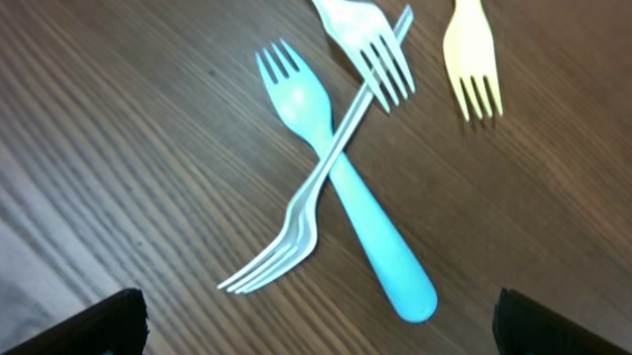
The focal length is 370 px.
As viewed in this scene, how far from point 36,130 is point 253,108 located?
116 mm

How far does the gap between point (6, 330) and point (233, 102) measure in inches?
6.52

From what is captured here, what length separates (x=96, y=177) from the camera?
0.19 m

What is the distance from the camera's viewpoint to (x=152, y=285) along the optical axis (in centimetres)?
18.7

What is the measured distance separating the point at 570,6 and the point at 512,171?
3.70 inches

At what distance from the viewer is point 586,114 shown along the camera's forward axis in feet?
0.60

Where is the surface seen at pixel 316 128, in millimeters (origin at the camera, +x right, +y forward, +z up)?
(0, 181, 24)

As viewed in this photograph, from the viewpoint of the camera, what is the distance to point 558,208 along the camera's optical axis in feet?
0.60

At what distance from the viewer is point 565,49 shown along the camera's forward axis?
0.611 ft

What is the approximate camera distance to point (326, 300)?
183mm

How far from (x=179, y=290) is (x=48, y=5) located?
0.17 meters

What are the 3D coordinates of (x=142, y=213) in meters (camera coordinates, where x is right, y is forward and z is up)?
(-0.089, 0.189, -0.018)

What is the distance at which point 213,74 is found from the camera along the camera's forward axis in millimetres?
191

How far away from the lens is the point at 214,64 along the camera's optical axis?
7.52 inches

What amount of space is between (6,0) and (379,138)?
0.21 m

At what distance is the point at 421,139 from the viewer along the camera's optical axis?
0.19m

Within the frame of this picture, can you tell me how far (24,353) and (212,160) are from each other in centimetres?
13.2

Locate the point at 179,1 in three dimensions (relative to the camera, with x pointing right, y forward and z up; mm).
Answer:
(-72, 194, 94)
